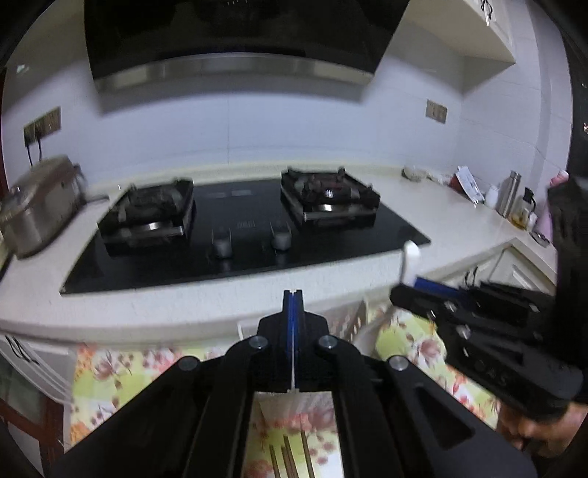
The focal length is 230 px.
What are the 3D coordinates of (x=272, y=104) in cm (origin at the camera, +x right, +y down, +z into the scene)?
(-7.1, -47.0, 66.7)

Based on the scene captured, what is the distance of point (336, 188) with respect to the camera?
21.32 inches

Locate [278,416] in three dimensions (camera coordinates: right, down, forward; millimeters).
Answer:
(-20, 226, 232)

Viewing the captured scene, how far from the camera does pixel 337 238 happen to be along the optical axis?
45.0cm

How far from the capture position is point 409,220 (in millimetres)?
562

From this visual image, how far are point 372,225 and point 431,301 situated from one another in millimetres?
399

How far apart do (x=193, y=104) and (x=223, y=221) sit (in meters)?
0.450

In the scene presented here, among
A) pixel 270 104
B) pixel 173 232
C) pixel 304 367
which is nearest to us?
pixel 304 367

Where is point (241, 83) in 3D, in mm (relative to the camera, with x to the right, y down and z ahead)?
(-168, -520, 596)

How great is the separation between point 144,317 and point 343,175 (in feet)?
2.009

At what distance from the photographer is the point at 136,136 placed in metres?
0.570

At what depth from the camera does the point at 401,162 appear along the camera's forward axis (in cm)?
95.0

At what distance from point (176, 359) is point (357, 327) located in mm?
291

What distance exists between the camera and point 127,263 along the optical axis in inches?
13.32

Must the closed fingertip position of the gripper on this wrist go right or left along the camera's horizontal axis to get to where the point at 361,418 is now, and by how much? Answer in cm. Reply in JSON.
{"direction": "right", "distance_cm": 1.9}

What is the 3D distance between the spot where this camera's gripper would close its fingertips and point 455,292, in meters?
0.118

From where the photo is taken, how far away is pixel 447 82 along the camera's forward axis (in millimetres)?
746

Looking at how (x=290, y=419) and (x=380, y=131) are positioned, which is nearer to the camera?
(x=290, y=419)

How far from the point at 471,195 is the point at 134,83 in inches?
54.54

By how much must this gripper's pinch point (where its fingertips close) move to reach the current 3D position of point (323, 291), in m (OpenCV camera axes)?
(0.045, 0.039, 0.201)

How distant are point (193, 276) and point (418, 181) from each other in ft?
3.321

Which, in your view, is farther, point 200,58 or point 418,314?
point 200,58

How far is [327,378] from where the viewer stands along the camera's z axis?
0.069m

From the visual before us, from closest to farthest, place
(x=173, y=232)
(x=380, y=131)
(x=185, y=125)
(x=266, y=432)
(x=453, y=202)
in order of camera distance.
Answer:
(x=266, y=432), (x=173, y=232), (x=185, y=125), (x=453, y=202), (x=380, y=131)

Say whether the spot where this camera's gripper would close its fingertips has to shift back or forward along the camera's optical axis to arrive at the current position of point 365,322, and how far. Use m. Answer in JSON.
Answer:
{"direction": "forward", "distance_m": 0.119}

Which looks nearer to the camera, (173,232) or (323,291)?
(323,291)

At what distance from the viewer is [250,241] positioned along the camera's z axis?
424 mm
